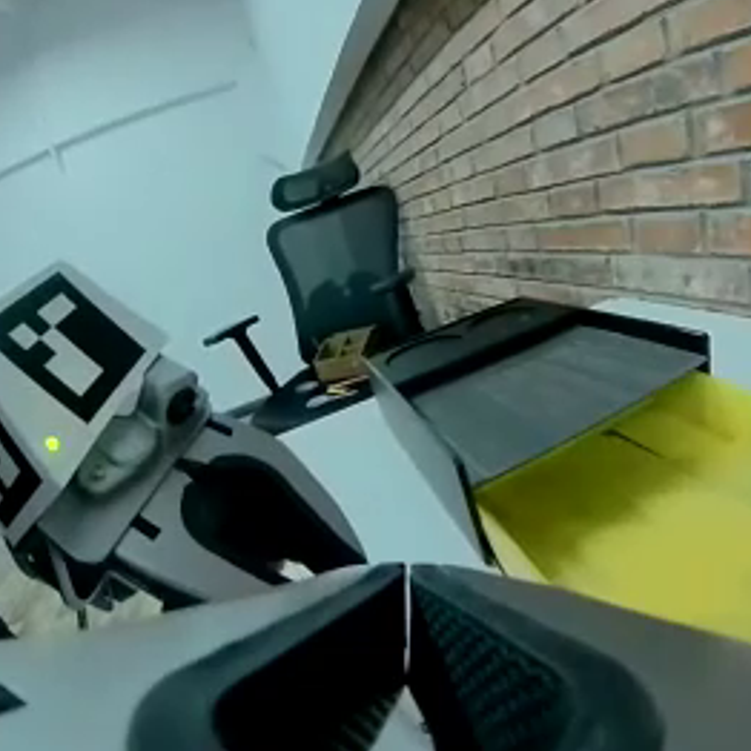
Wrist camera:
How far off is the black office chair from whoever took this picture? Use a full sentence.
Looking through the camera, the black office chair is about 149.0 centimeters away.

